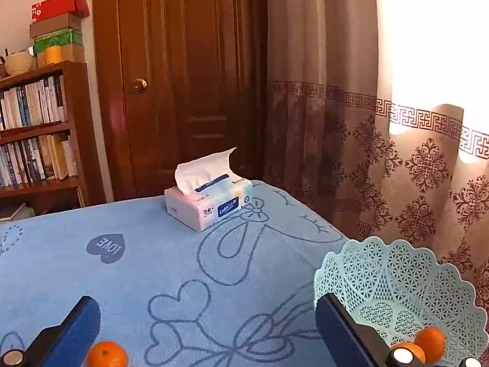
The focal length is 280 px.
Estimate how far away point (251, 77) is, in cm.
124.1
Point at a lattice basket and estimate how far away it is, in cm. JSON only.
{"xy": [395, 289], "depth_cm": 29.4}
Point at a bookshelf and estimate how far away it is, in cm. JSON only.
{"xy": [81, 189], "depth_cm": 119.7}
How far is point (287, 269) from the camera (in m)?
0.357
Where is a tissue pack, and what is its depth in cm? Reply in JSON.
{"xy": [199, 206], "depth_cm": 42.8}
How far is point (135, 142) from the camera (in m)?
1.338
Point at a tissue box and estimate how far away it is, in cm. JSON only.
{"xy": [224, 195], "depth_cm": 45.6}
